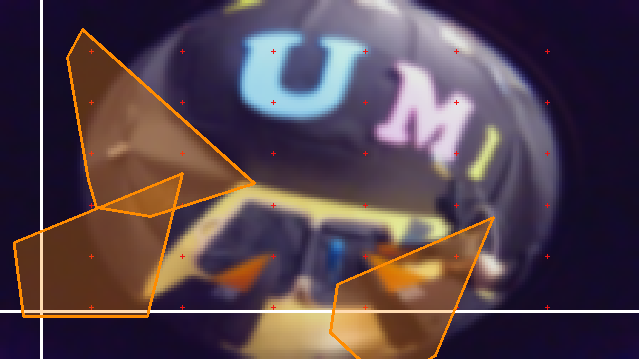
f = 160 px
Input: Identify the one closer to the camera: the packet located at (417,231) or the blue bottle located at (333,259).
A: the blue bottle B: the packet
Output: A: the blue bottle
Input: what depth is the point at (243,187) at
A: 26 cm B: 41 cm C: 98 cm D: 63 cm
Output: D: 63 cm
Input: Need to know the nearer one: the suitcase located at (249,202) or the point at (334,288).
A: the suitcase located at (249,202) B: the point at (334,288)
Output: B: the point at (334,288)
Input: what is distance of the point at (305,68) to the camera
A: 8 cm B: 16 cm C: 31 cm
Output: C: 31 cm
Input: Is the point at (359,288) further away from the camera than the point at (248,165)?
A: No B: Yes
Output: A: No
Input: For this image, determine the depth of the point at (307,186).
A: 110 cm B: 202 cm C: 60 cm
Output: C: 60 cm
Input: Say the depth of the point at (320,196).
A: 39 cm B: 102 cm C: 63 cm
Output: C: 63 cm
